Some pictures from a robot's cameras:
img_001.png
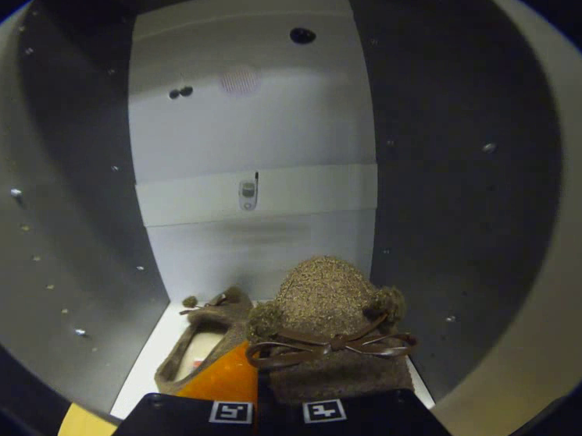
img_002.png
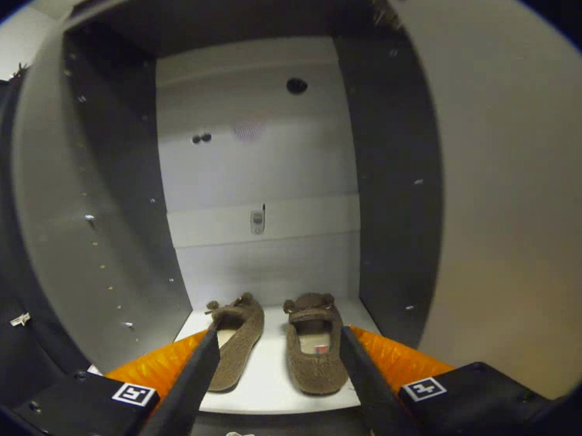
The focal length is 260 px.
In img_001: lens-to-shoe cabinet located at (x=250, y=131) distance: 314 millimeters
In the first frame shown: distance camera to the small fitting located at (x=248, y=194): 339 millimeters
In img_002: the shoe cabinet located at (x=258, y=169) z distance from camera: 422 millimeters
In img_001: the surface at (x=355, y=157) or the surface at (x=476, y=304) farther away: the surface at (x=355, y=157)
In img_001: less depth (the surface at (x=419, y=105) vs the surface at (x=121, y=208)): the surface at (x=419, y=105)
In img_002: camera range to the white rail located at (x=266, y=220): 438 millimeters
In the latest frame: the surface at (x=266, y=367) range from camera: 293 millimeters
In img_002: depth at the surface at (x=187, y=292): 464 millimeters
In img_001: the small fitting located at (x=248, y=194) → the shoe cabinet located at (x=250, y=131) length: 99 millimeters
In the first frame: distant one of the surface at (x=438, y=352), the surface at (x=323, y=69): the surface at (x=323, y=69)
